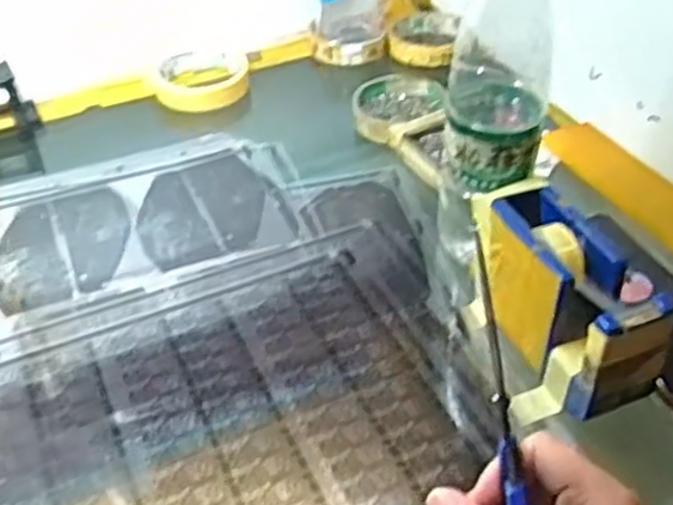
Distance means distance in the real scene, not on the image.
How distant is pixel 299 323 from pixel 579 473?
0.227 meters

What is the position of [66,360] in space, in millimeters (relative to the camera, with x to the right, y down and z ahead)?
(-169, 68, 492)

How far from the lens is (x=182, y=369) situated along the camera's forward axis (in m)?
0.484

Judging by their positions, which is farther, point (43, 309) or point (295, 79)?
point (295, 79)

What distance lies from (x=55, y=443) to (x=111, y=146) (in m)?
0.404

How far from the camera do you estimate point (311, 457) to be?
1.411ft

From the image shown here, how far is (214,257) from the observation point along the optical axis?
569mm

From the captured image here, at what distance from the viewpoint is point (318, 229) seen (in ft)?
1.928

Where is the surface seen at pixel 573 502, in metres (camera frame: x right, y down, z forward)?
(0.101, 0.106, 0.328)

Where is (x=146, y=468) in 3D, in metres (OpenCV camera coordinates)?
(-0.103, 0.117, 0.427)

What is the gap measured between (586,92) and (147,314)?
41.3cm

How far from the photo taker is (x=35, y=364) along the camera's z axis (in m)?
0.489

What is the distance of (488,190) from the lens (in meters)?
0.497

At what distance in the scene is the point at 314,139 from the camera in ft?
2.493

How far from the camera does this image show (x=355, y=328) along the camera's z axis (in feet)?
1.652

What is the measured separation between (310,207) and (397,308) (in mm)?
134

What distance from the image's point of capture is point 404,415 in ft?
1.476

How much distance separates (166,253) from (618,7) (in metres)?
0.396

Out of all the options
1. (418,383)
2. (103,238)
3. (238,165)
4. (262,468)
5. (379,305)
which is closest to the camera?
(262,468)

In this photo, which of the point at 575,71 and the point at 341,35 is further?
the point at 341,35

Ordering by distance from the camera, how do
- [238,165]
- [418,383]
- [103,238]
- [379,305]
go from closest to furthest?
[418,383] < [379,305] < [103,238] < [238,165]

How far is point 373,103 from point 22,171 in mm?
349

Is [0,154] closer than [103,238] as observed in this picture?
No
